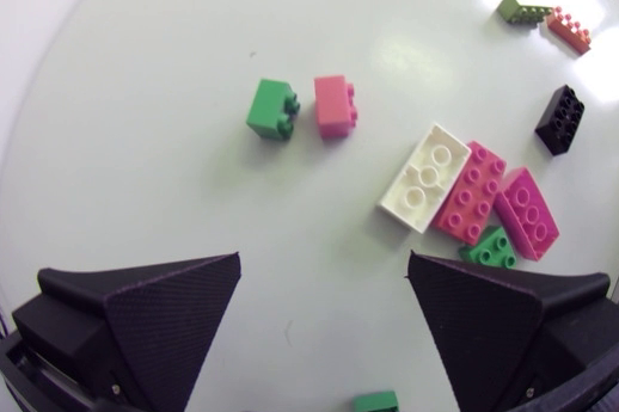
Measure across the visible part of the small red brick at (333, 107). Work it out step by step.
Real size ≈ 2.2 cm
Edge pixels: (316, 109), (354, 105)
Size in the image = √((354 - 316)² + (109 - 105)²) = 38 px
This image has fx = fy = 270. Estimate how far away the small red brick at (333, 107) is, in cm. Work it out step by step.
Distance = focal length × real size / size in the image = 270 × 2.2 / 38 = 15.6 cm
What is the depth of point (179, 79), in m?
0.195
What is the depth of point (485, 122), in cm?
17.6
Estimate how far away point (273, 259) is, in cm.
17.8
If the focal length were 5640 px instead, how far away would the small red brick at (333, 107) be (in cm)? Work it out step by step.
Distance = focal length × real size / size in the image = 5640 × 2.2 / 38 = 326.5 cm
